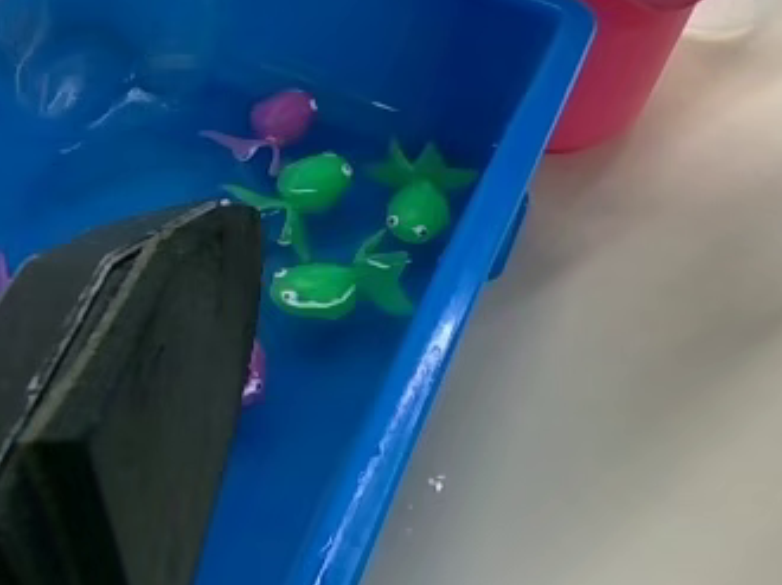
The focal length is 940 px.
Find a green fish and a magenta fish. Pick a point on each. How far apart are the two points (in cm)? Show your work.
Green fish: pixel (313, 185), depth ≈ 26.7 cm
Magenta fish: pixel (280, 117), depth ≈ 28.2 cm
Gap in the image plane ≈ 2.6 cm
Depth gap = 28.2 − 26.7 = 1.5 cm
Total distance = √(gap in the image plane² + depth gap²) = √(2.6² + 1.5²) = 3.0 cm
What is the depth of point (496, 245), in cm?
21.8
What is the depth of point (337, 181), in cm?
27.2
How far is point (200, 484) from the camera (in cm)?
7.7
